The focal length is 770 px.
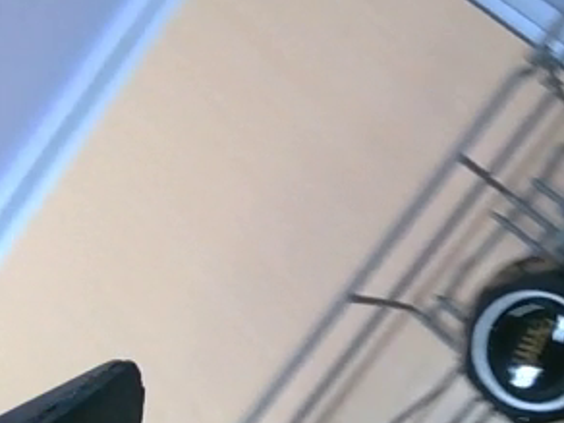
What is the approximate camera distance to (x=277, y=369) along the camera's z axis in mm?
468

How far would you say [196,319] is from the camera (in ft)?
1.64

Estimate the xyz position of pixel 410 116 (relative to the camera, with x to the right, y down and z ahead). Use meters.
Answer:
(0.077, -0.056, 0.453)

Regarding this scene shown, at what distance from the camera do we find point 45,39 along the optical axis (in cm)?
55.7

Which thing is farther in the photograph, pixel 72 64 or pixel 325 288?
pixel 72 64

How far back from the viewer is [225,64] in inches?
20.50

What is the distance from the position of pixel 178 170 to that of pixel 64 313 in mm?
131

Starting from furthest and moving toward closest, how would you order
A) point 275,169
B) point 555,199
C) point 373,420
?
1. point 275,169
2. point 373,420
3. point 555,199

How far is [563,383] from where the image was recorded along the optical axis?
272mm

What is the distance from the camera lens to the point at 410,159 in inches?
17.65

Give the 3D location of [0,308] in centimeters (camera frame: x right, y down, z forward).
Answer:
(-20.2, 7.1, 57.9)

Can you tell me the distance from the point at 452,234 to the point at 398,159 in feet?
0.19

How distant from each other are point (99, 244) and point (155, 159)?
0.07 m

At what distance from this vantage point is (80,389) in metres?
0.13

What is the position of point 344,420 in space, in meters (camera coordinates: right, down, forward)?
(0.037, 0.123, 0.440)

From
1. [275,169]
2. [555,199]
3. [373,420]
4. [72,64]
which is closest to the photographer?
[555,199]

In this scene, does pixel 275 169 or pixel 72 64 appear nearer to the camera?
pixel 275 169

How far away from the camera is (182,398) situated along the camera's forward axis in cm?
49.6

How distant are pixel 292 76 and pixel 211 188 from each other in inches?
3.51

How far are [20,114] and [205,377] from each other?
0.24 meters

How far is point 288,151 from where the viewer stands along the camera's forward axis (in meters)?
0.49

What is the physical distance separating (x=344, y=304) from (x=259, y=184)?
99 millimetres

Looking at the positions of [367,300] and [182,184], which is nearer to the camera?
[367,300]
